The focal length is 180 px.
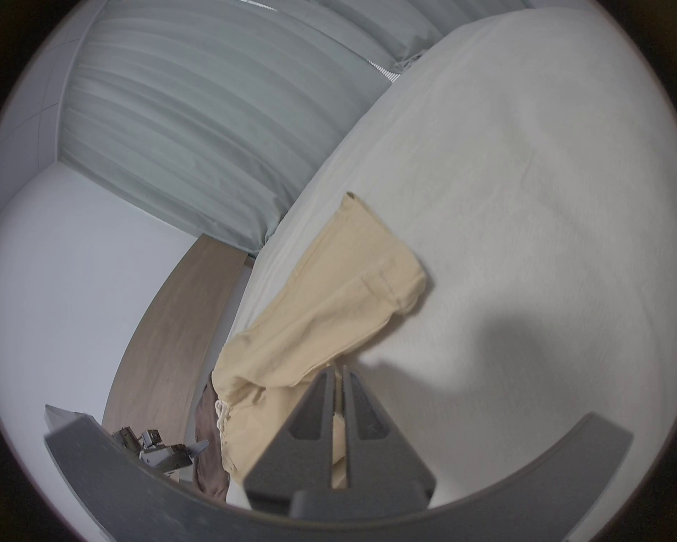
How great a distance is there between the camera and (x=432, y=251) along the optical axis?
12.0 centimetres

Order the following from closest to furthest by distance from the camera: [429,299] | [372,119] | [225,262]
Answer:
[429,299] < [372,119] < [225,262]

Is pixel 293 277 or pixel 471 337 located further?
pixel 293 277

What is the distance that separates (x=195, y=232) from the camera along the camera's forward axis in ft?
3.76

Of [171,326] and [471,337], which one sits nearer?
[471,337]

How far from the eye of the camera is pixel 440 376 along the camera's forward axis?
8.1 centimetres

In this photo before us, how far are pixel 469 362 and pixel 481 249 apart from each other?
0.204ft

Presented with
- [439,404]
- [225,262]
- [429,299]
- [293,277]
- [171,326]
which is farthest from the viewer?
[225,262]

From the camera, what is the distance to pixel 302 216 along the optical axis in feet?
1.93

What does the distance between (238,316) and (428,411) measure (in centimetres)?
95.4

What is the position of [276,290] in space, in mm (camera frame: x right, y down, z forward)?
(-150, 47, 430)

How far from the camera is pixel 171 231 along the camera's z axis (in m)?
1.07

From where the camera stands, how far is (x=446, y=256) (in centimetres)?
10.9

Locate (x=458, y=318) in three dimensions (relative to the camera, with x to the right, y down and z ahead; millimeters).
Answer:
(65, 25, 87)

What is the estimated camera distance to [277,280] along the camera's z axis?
0.47 m

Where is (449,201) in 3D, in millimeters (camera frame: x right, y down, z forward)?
(84, -52, 122)

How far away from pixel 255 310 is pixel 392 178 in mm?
509

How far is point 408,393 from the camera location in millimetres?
90

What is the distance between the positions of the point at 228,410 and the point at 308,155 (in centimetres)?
113.1

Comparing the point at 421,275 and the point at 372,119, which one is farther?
the point at 372,119

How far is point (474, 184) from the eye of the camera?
107 millimetres

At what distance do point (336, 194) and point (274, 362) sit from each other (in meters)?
0.34

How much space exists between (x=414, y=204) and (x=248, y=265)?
1375mm
